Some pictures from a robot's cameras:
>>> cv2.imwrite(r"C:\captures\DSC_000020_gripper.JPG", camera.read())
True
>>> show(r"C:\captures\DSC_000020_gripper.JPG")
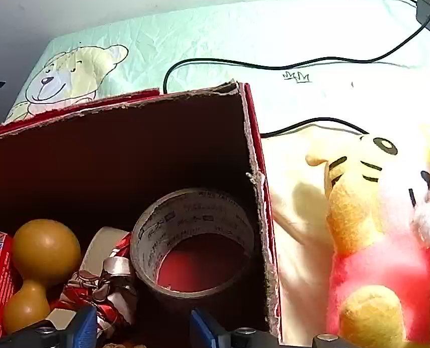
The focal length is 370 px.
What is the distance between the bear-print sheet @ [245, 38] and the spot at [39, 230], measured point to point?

About 14.0 in

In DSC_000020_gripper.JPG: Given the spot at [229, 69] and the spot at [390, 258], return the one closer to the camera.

The spot at [390, 258]

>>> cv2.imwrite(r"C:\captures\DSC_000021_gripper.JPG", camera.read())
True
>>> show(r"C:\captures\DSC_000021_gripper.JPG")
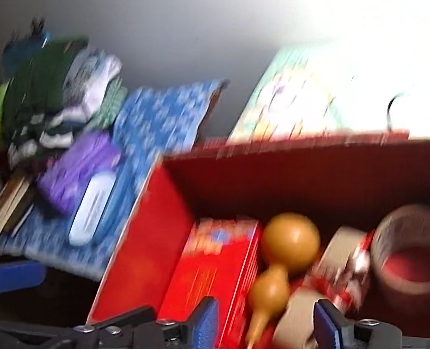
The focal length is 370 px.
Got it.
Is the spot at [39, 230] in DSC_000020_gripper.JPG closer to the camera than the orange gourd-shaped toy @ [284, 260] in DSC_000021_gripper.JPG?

Yes

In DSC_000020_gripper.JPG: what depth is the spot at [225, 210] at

About 10.4 in

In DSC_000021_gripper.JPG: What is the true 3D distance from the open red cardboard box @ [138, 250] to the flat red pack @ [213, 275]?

About 3.0 in

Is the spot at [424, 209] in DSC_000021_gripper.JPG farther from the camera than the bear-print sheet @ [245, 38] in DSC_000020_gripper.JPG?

No

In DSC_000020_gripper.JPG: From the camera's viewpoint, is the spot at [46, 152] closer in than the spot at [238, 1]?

Yes

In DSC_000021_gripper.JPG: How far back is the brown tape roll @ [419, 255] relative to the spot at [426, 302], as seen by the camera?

About 2.0 in

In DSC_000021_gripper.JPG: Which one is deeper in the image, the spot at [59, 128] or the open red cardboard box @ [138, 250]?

The spot at [59, 128]

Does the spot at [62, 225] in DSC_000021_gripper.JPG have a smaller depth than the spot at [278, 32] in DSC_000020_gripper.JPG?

No

